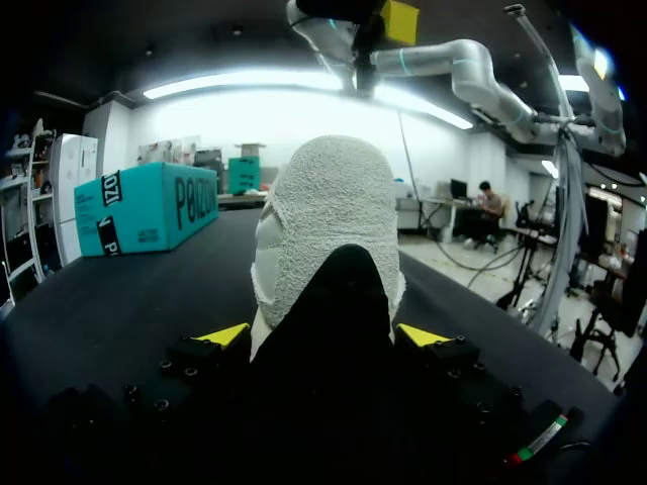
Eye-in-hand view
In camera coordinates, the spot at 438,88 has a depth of 259.7 cm.
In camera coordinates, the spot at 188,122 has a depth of 234.9 cm.
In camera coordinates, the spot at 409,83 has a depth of 249.2 cm.
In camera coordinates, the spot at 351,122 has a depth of 299.6 cm.
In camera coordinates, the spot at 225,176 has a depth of 258.1 cm.
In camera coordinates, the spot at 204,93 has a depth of 226.1 cm.
